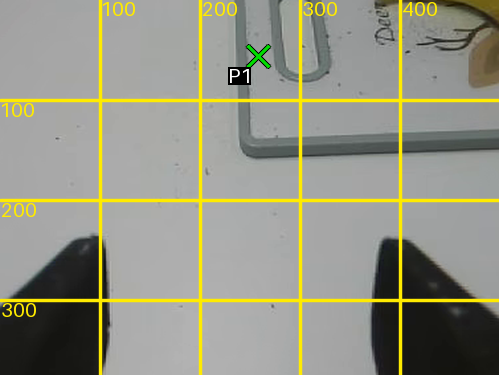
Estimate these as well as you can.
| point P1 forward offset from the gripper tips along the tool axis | 353 millimetres. |
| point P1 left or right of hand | Right. |
